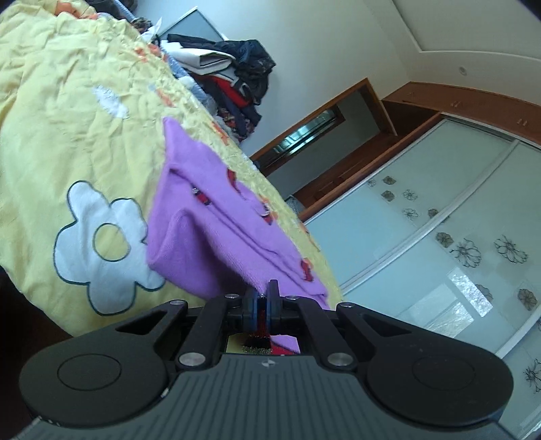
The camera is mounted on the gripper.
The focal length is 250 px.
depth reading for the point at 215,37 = 2.01 m.
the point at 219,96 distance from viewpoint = 1.97 m.
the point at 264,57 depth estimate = 2.05 m.
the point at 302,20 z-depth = 2.00 m.
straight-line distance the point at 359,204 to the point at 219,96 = 1.48 m.
